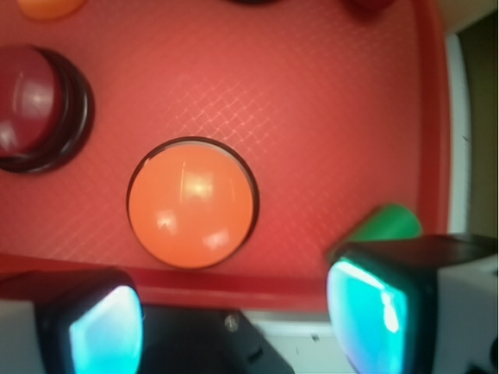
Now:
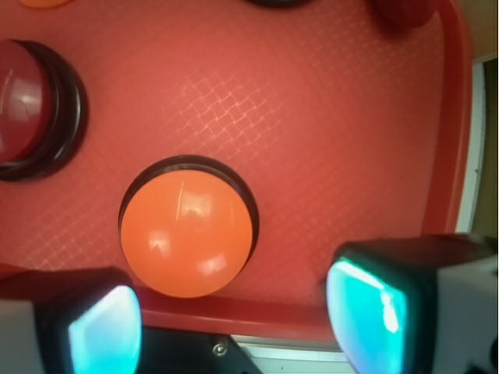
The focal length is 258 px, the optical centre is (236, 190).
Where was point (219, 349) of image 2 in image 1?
[231, 324]
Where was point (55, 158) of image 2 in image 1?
[65, 148]
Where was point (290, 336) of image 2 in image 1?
[300, 307]
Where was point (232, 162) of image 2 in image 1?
[229, 142]
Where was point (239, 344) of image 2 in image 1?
[251, 320]
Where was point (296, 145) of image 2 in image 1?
[287, 123]
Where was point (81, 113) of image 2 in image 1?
[88, 108]
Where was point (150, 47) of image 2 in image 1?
[146, 46]
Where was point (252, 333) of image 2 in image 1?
[262, 307]
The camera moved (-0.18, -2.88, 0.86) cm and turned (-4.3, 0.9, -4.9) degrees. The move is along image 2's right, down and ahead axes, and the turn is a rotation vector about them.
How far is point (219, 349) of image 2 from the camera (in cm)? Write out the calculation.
Same point in image 1: (231, 324)
Lens distortion: small
Corrected for the turn = (231, 324) rotated by (4.3, -0.9, 4.9) degrees = (217, 299)
Shift in y = 299 - 349 = -50 px
Pixels from centre = 299 - 190 = 109 px
Depth = (focal length * move down - pixels from centre * move ahead) / shift = (258 * (-2.88) - 109 * 0.86) / (-50) = (-743.04 - 93.74) / (-50) = -836.78 / (-50) = 16.7 cm
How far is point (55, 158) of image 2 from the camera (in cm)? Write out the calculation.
Same point in image 1: (65, 148)
Lens distortion: too large to triangulate
Depth ≈ 14.6 cm
